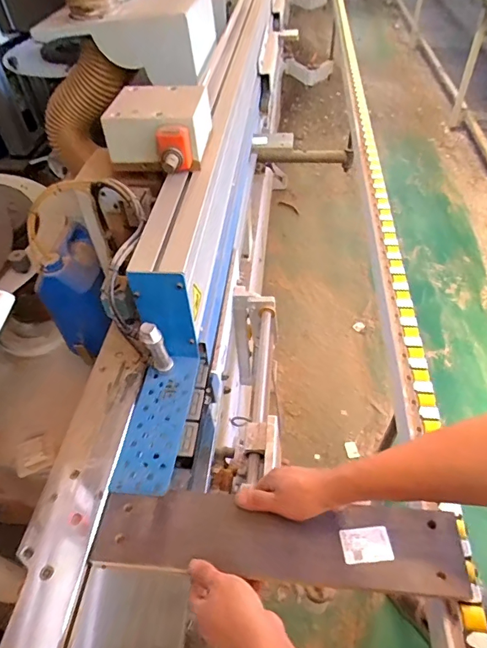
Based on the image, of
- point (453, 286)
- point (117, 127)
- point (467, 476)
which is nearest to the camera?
point (467, 476)

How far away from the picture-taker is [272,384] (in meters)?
1.700

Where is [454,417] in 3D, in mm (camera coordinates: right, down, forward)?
(824, 364, 1681)

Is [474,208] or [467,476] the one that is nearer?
[467,476]

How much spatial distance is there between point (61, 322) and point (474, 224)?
2.401 meters

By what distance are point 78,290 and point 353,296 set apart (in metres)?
1.460

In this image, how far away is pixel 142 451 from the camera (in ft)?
1.951

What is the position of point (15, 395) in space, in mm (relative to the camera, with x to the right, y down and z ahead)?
(-583, 184, 1101)

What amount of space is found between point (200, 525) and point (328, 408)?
1182mm

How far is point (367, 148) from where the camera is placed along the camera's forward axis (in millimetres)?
1272

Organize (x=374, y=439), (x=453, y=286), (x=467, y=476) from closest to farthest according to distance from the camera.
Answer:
1. (x=467, y=476)
2. (x=374, y=439)
3. (x=453, y=286)

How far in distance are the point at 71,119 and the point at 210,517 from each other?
1.006 meters

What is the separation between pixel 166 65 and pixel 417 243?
6.219ft

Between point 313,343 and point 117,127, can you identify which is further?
point 313,343

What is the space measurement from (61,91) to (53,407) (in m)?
0.769

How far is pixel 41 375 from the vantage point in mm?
1106

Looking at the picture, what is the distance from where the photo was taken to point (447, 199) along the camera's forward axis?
2608 millimetres

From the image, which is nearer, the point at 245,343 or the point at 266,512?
the point at 266,512

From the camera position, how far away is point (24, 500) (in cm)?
115.4

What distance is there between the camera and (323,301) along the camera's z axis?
206.5 centimetres

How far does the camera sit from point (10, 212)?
1.018 m

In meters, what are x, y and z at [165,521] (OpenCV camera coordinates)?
(-0.104, 0.264, 0.574)

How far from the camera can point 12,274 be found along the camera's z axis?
972mm
